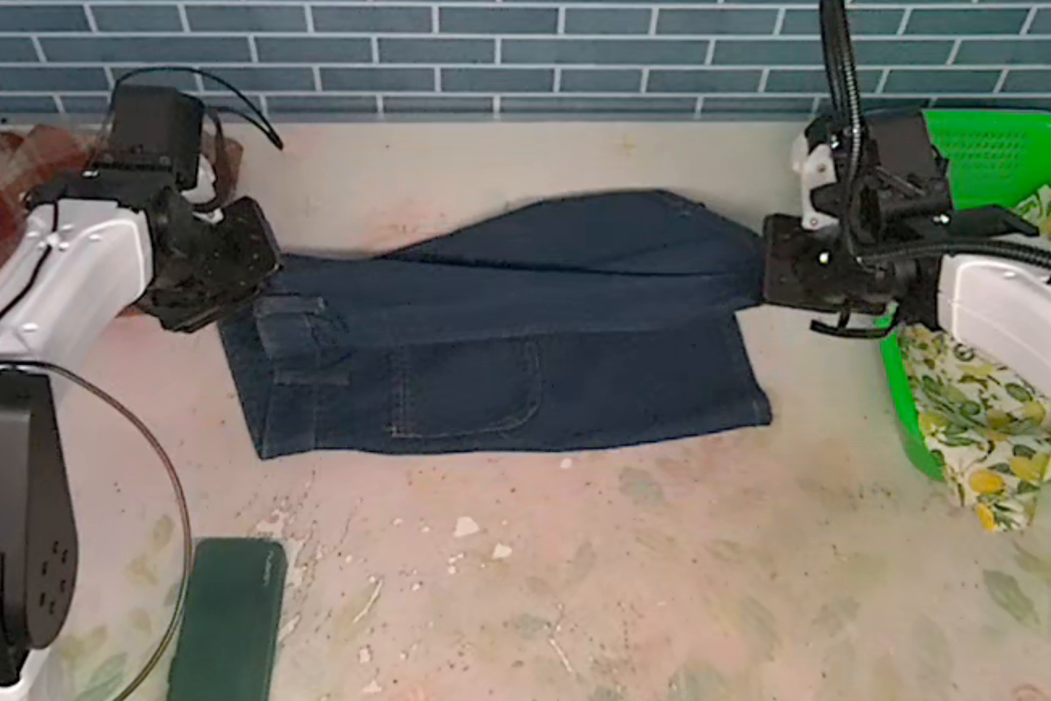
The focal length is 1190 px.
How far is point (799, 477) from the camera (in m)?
0.979
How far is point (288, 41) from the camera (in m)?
1.204
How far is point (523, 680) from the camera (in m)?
0.878
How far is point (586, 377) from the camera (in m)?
1.039
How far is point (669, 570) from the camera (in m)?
0.935
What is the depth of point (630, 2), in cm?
116.9
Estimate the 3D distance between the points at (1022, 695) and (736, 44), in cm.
64.0
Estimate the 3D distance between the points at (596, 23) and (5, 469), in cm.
80.5
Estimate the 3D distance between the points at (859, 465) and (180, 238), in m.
0.590
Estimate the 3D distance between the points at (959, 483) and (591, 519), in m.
0.281
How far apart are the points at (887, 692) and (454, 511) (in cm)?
35.0
